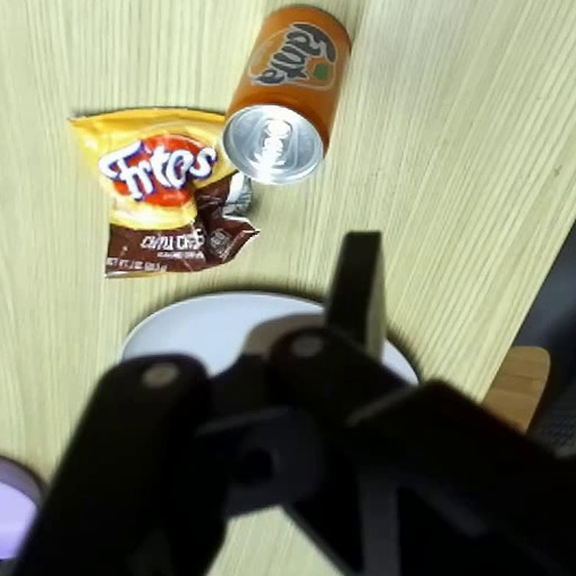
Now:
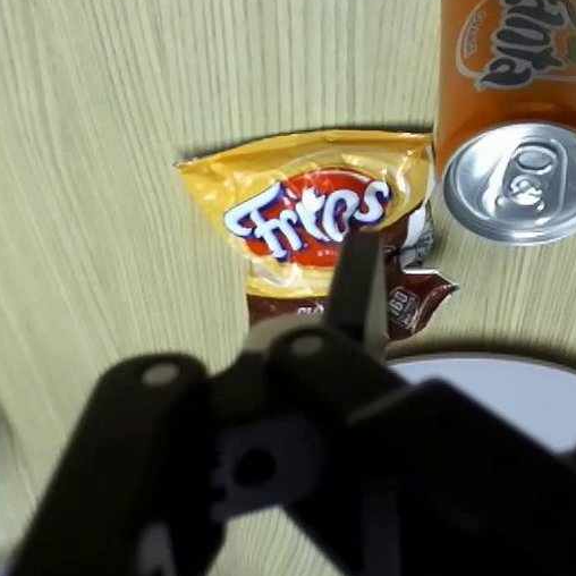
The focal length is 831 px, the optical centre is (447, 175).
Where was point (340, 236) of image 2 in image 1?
[179, 184]
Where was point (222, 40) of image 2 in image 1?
[112, 37]
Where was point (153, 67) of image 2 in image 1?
[62, 49]
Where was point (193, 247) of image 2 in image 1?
[75, 185]
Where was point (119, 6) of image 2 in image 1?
[44, 4]
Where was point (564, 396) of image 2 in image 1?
hidden
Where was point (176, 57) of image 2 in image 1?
[79, 44]
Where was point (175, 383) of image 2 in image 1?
on the gripper
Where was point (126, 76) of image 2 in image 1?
[42, 52]
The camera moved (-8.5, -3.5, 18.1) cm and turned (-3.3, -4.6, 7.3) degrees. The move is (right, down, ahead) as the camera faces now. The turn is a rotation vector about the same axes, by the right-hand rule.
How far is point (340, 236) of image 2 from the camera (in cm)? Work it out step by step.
Match in image 1: (179, 184)
Lens distortion: small
Without the rotation = (179, 184) rotated by (3.3, 4.6, -7.3) degrees = (251, 166)
Shift in x = 251 − 340 = -89 px
Pixels from centre = 251 − 447 = -196 px
Depth = (focal length × move right − pixels from centre × move ahead) ÷ shift = (831 × (-8.5) − (-196) × 18.1) ÷ (-89) = (-7063.5 − (-3547.6)) ÷ (-89) = -3515.9 ÷ (-89) = 39.5 cm
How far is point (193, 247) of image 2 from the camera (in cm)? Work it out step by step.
Match in image 1: (75, 185)
Lens distortion: small
Without the rotation = (75, 185) rotated by (3.3, 4.6, -7.3) degrees = (154, 179)
Shift in y = 179 − 247 = -68 px
Pixels from centre = 179 − 175 = 4 px
Depth = (focal length × move down − pixels from centre × move ahead) ÷ shift = (831 × (-3.5) − 4 × 18.1) ÷ (-68) = (-2908.5 − 72.4) ÷ (-68) = -2980.9 ÷ (-68) = 43.8 cm
